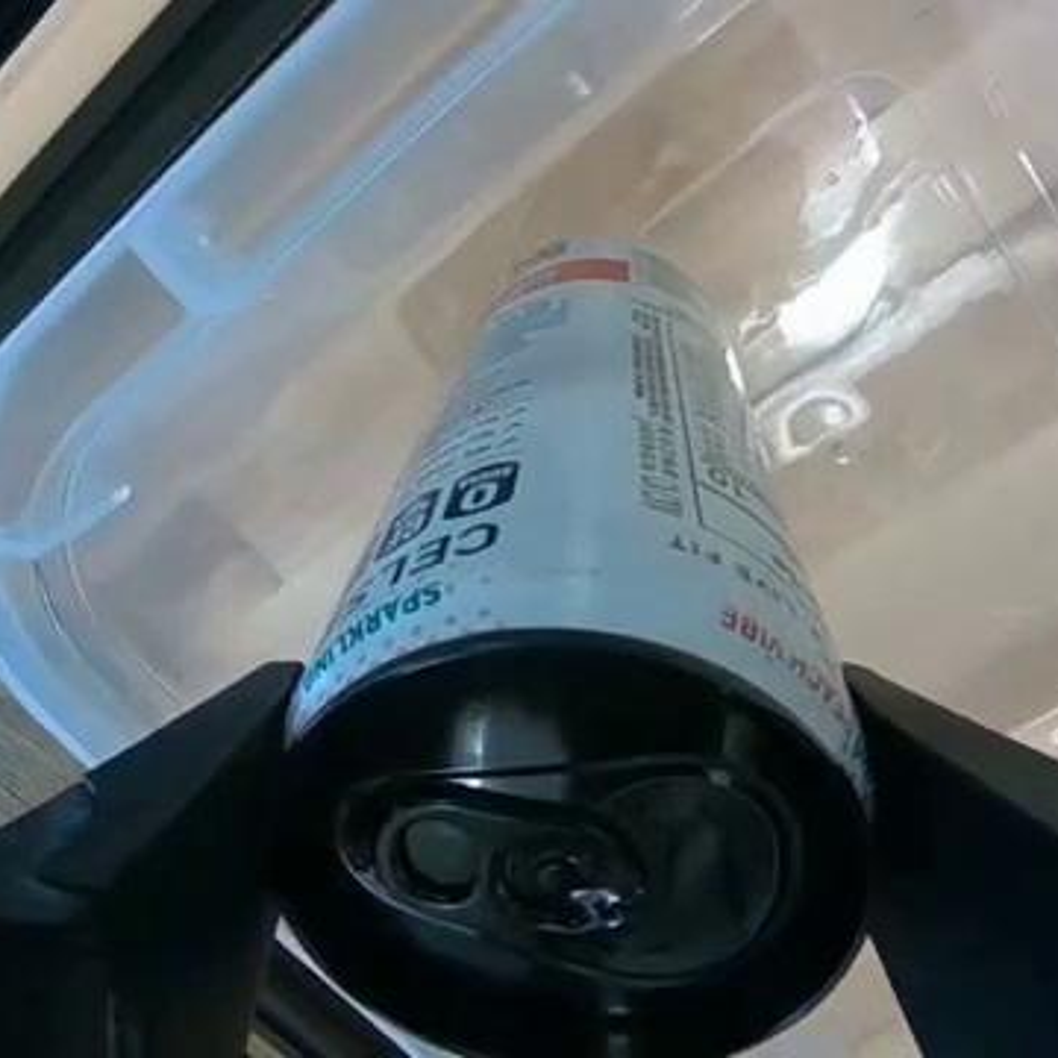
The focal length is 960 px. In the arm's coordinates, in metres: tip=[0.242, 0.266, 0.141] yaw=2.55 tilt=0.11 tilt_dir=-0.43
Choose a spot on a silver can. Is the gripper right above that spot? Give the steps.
Silver can: at (601, 530)
Spot straight below the gripper: (563, 704)
Offset right in the image: about 0.003 m
Offset up in the image: about 0.026 m
Image right, in the arm's axes = (cos(yaw), sin(yaw)) = (cos(2.55), sin(2.55)) = (-0.830, 0.558)
Image up, in the arm's axes = (-sin(yaw), cos(yaw)) = (-0.558, -0.830)
Move = offset right * image right + offset up * image up = 0.003 * (-0.830, 0.558) + 0.026 * (-0.558, -0.830) = (-0.017, -0.020) m
Goal = tip + move = (0.242, 0.266) + (-0.017, -0.020) = (0.225, 0.246) m
Distance to move = sqrt((-0.017)^2 + (-0.020)^2) = 0.026 m
Lined up (within 0.02 m)? 0.026 >= 0.02, so no
